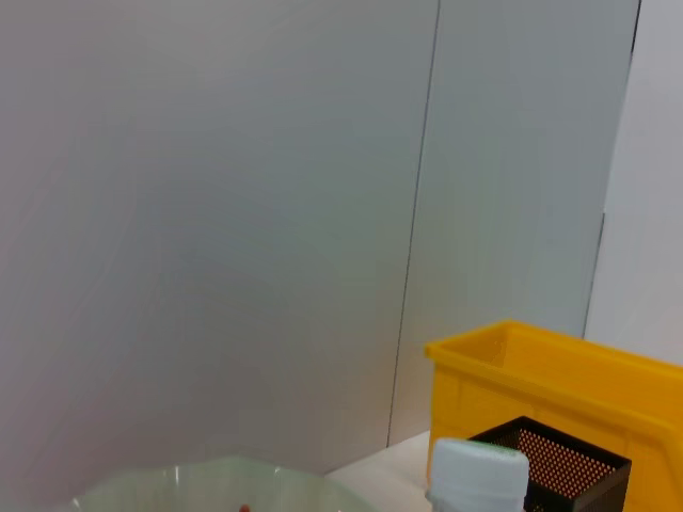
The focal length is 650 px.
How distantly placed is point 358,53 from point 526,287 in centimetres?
37.5

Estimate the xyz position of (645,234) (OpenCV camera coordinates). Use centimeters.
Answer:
(38.7, -3.1, 81.8)

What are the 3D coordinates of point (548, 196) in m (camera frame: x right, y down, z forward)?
(0.238, -0.069, 0.728)

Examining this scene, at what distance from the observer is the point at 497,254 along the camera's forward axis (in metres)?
0.675

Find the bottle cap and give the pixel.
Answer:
(479,469)

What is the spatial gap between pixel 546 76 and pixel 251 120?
15.32 inches

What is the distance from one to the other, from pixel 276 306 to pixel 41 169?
188mm

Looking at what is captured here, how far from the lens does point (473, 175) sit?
2.011 ft

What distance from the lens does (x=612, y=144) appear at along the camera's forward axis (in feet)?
2.703

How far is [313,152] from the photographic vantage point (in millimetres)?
459

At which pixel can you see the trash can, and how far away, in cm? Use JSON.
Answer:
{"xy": [555, 373], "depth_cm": 57.8}

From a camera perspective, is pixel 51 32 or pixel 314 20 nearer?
pixel 51 32

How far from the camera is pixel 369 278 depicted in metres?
0.533

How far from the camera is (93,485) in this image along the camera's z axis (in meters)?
0.387

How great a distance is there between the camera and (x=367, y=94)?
0.488 m

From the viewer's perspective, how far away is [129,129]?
1.178 feet

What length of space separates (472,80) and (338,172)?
18.2 centimetres

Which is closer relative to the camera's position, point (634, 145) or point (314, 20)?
point (314, 20)

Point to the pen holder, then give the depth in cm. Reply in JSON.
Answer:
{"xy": [555, 460], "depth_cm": 40.5}

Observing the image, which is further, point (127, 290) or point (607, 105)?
point (607, 105)
